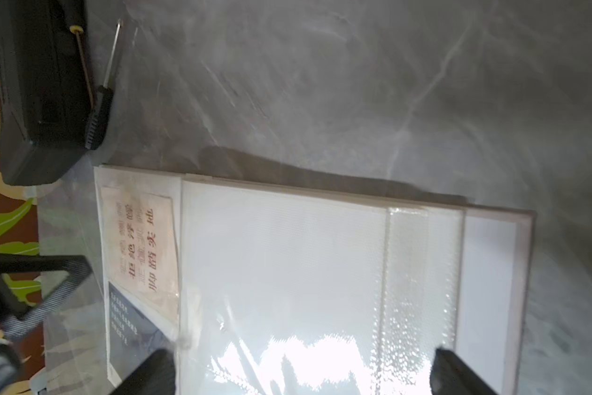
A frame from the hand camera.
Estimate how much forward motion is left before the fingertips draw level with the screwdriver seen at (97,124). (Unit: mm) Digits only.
276
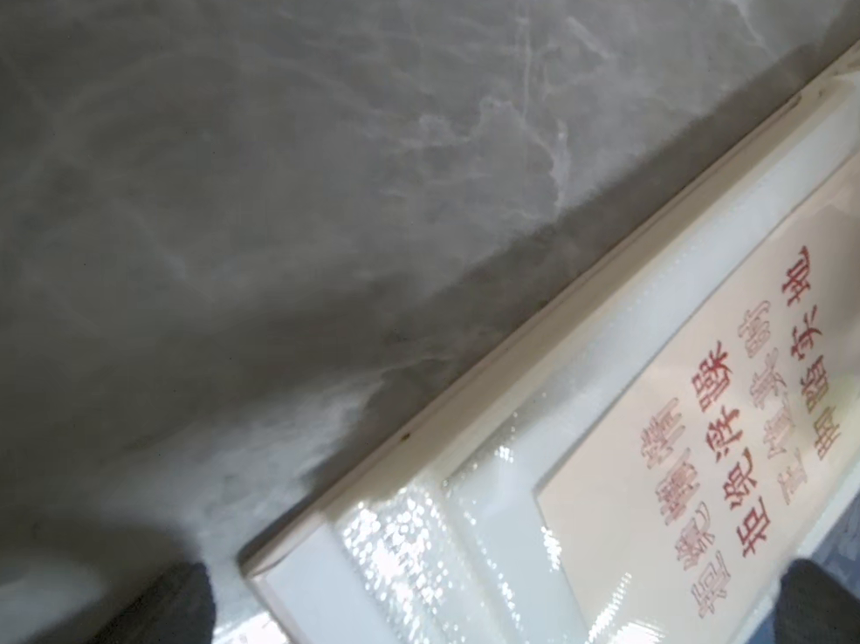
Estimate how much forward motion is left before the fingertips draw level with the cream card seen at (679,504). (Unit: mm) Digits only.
53
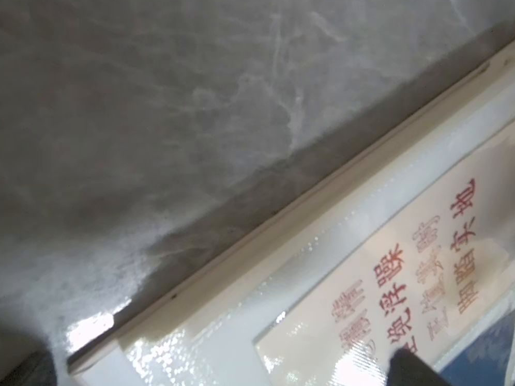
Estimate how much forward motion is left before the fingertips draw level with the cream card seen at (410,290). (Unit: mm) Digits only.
57
